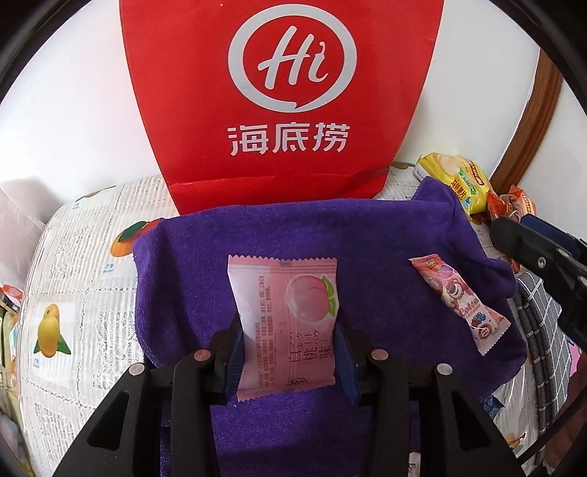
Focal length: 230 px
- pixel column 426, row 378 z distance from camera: 63 mm
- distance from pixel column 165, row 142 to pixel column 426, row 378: 214 mm
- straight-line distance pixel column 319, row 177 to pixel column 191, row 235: 125 mm
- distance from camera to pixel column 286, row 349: 94 mm
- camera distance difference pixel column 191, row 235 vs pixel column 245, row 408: 48 mm
